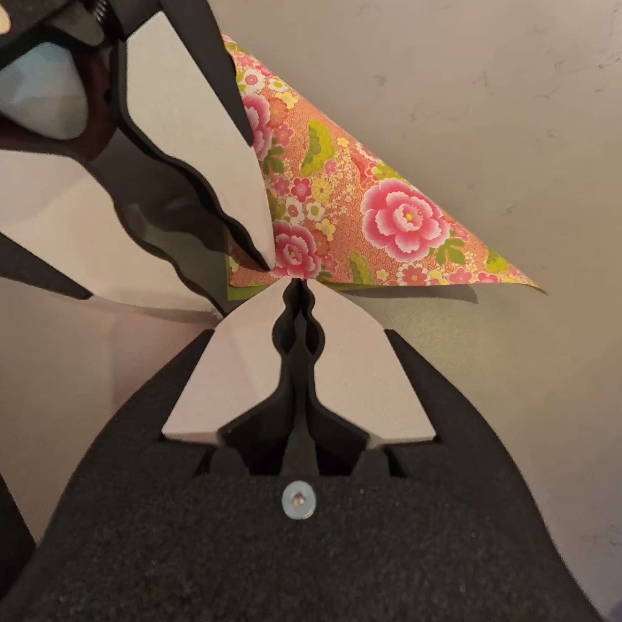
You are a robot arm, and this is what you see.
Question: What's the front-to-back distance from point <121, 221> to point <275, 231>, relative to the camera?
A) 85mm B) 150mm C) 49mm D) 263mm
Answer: C) 49mm

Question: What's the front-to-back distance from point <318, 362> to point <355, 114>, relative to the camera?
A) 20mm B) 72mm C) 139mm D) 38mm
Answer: B) 72mm

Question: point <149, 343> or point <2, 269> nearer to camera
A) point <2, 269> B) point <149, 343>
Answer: A) point <2, 269>

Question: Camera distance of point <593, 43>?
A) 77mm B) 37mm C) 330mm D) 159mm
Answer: D) 159mm

